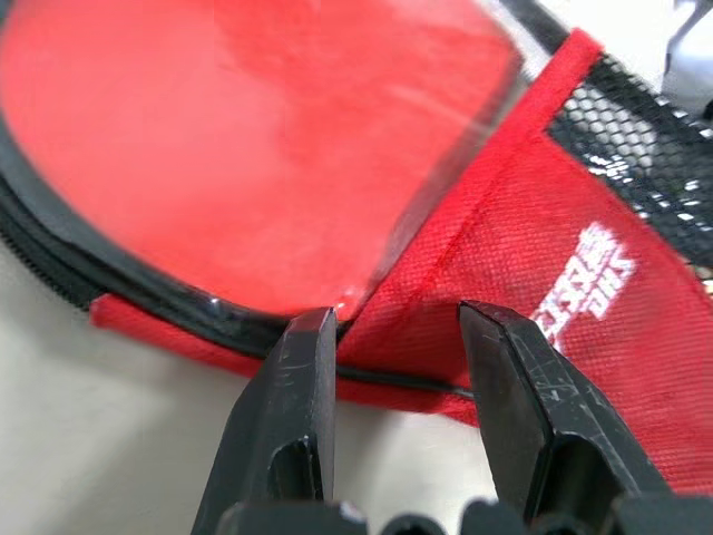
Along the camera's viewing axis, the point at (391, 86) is 13.0 cm out.
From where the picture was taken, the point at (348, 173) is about 11.5 cm away.
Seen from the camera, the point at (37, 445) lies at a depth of 8.8 cm.
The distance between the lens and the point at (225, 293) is 9.5 cm.
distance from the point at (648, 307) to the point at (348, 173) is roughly 8.6 cm
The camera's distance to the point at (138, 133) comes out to 10.7 cm.
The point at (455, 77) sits 13.6 cm from the camera.
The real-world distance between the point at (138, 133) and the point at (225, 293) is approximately 4.8 cm.
